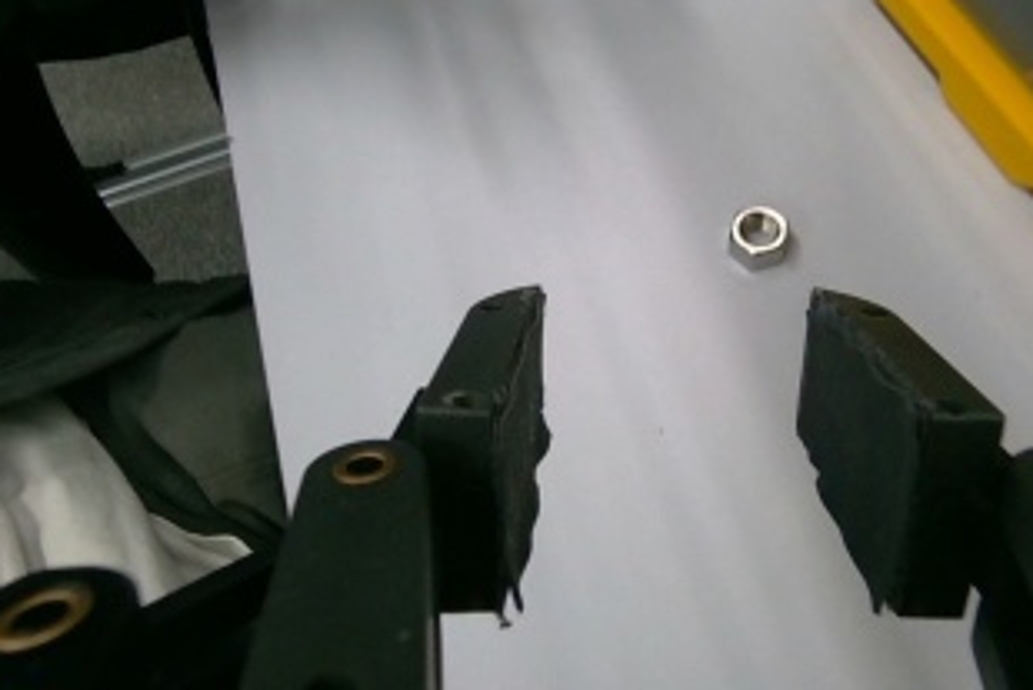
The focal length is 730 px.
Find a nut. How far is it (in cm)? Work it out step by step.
Location: (758, 228)
Opposite edges: (759, 208), (759, 268)
Apparent size = 268 − 208 = 60 px
Physical size ≈ 2.3 cm
Distance from the camera = focal length × physical size / apparent size = 730 × 2.3 / 60 = 28.0 cm
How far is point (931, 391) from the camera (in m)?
0.073
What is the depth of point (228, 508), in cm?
33.2
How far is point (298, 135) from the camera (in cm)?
33.0
